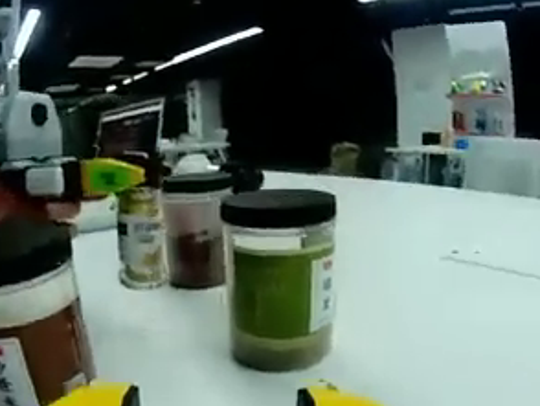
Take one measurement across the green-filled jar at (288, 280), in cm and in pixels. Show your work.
Actual size ≈ 7.2 cm
Endpoints: (228, 280), (333, 280)
Size in pixels = 333 - 228 = 105 px
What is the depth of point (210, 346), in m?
0.304
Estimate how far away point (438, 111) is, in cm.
452.1
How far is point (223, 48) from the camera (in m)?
5.197
